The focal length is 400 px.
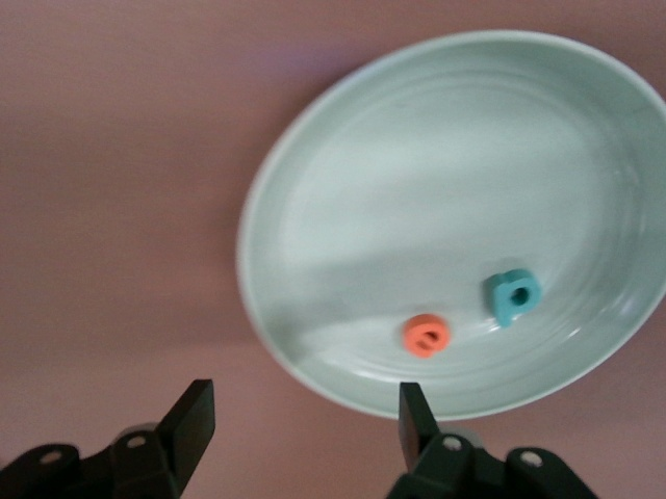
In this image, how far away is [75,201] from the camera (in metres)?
0.195

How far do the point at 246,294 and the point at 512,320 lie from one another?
139 millimetres

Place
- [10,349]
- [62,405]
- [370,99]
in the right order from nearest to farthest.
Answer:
[370,99] < [10,349] < [62,405]

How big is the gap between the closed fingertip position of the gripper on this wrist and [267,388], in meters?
0.102

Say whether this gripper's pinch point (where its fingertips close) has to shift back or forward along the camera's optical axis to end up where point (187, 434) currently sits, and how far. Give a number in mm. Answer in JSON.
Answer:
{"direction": "back", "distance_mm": 37}

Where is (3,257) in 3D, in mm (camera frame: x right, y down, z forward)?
(-176, 3, 212)

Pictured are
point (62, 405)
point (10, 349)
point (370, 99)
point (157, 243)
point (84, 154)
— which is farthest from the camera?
point (62, 405)

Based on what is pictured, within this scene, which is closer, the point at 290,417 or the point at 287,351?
the point at 287,351

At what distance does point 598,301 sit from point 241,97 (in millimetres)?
200

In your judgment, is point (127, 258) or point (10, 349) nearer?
point (127, 258)

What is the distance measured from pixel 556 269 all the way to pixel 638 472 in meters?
0.206

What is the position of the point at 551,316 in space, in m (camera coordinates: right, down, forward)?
(0.116, 0.035, 0.215)

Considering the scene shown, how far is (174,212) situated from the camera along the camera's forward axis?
0.197 m

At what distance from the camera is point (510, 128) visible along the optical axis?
17.2 cm

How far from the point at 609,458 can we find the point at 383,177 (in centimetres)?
27.2

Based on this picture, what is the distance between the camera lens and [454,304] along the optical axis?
0.216 metres

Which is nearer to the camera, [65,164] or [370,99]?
[370,99]

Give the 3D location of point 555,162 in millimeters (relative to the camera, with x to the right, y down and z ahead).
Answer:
(98, -40, 179)

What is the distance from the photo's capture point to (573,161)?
0.178m

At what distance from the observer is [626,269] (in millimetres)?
193

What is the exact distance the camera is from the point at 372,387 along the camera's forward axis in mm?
231

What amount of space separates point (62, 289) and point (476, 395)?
240 millimetres

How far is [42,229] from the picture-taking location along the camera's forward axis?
20.3 cm

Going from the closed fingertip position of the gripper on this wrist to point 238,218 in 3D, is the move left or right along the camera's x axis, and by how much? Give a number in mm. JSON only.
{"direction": "left", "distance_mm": 37}

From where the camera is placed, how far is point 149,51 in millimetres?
163

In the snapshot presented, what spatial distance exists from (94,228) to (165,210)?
0.132 ft

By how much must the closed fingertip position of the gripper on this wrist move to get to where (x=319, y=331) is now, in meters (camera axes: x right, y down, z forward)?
(0.002, -0.016, 0.056)
